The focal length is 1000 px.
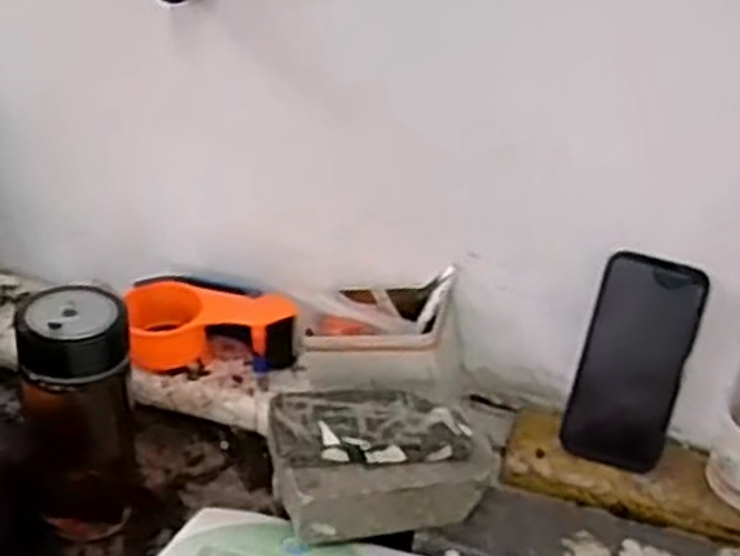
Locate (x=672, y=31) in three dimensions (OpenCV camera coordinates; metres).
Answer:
(0.216, -0.175, 0.729)

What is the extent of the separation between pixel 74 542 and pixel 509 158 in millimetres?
450

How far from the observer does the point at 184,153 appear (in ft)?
2.842

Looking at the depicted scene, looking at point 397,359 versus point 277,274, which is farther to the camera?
point 277,274

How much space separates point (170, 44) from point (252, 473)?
1.178ft

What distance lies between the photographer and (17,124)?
94.0 centimetres

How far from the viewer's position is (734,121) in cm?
71.8

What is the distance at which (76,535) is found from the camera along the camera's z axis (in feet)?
2.436

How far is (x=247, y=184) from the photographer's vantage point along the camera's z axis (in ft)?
2.823

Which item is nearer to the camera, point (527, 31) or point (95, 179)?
point (527, 31)

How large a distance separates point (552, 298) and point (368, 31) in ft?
0.862

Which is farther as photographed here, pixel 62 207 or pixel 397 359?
pixel 62 207

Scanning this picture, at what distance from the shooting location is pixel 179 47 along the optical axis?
2.724 feet

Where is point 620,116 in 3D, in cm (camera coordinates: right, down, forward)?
(18.9, -12.1, 76.7)

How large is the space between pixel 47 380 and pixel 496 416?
15.10 inches

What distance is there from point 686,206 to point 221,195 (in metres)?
0.382

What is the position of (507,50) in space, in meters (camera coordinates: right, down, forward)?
(0.107, -0.178, 0.795)

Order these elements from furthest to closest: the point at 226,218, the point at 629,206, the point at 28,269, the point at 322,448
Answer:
1. the point at 28,269
2. the point at 226,218
3. the point at 629,206
4. the point at 322,448

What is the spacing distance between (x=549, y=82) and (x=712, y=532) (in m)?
0.363

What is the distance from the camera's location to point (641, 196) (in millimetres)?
771

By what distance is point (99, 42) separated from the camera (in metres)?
0.861

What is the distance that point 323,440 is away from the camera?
2.282ft

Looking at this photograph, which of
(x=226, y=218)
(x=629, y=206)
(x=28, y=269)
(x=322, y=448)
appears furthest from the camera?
(x=28, y=269)
